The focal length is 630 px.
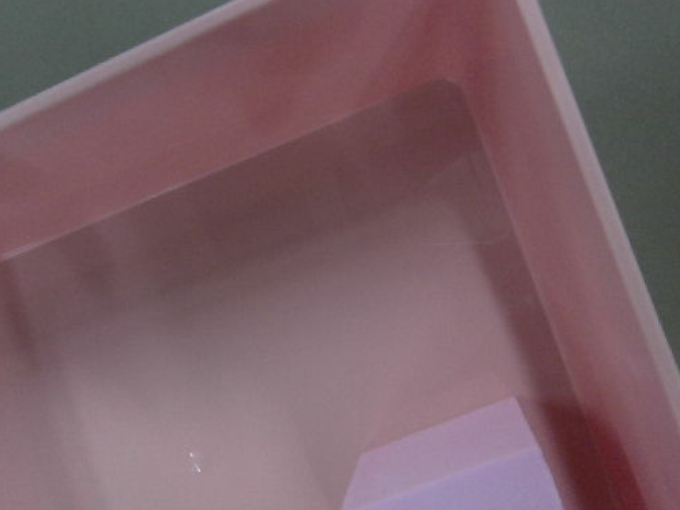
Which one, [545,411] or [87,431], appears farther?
[87,431]

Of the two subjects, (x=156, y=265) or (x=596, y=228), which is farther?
(x=156, y=265)

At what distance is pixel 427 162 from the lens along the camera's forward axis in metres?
0.24

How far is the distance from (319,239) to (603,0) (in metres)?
0.14

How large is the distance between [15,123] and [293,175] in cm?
11.2

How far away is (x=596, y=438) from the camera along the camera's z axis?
0.767ft

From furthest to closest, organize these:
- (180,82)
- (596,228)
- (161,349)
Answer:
(161,349)
(180,82)
(596,228)

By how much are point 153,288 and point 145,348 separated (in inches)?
1.03

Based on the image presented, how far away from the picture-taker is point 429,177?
24.5 cm

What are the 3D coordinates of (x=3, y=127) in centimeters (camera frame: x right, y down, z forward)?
(-8.9, -3.4, 16.5)

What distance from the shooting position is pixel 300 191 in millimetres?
254

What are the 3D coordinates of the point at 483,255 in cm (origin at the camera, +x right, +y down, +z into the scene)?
(5.5, 0.0, 24.2)

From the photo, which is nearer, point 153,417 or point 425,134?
point 425,134

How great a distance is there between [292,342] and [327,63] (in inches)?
4.43

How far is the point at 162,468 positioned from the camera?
0.27 m

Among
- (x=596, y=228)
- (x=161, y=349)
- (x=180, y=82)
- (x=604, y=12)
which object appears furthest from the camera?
(x=161, y=349)

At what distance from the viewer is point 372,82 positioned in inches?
8.95

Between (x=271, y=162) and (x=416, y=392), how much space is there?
10.8 centimetres

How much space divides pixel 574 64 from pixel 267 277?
0.470 ft

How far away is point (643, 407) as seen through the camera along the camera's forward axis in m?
0.16

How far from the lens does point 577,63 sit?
9.40 inches

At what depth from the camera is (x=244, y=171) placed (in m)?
0.26

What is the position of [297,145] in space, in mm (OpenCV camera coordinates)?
(-17, -44, 254)
